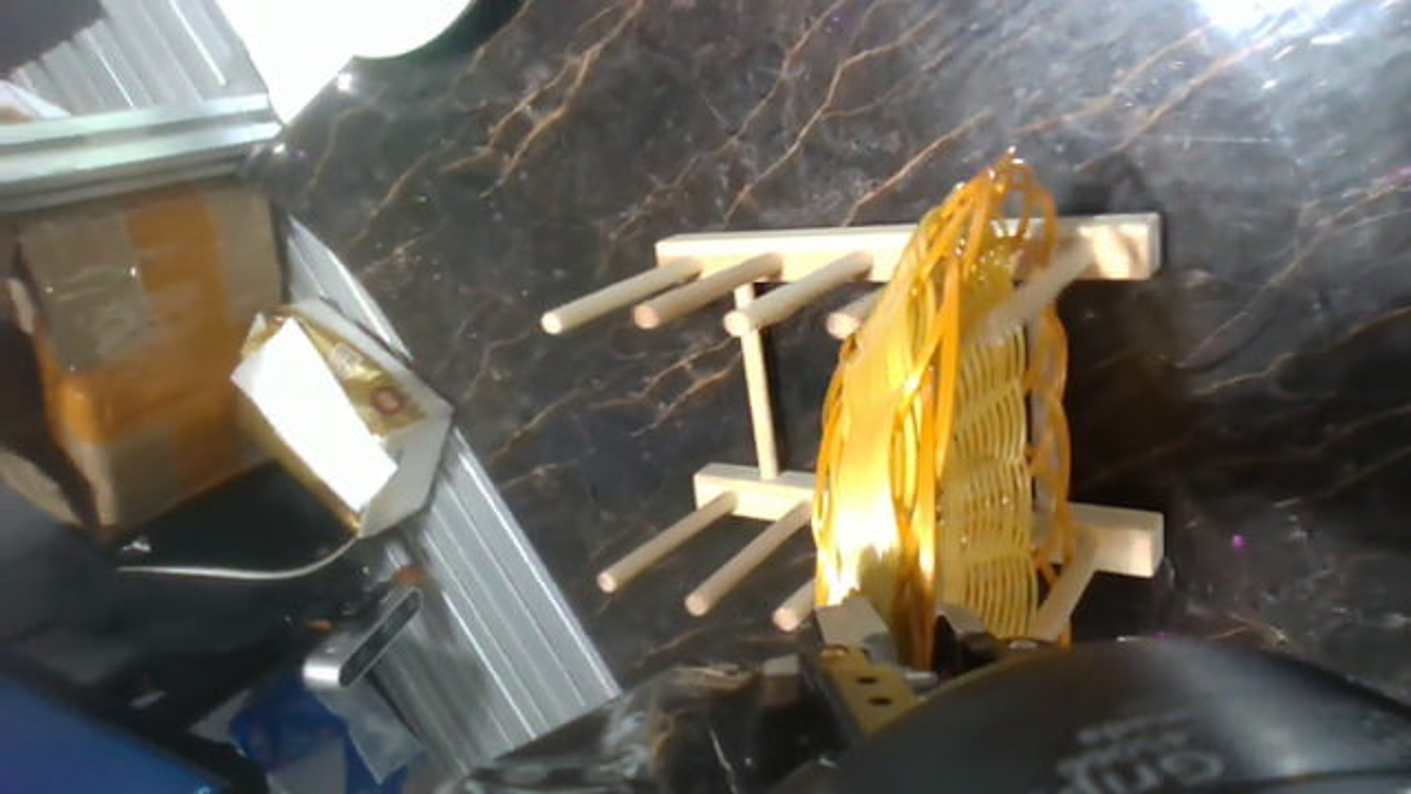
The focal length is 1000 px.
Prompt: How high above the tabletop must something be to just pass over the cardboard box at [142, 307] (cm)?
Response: 14.0 centimeters.

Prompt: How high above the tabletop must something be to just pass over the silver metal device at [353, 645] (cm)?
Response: 9.7 centimeters.

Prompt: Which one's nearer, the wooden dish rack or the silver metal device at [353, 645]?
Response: The wooden dish rack.

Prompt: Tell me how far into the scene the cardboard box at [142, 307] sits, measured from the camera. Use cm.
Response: 55.0 centimeters.

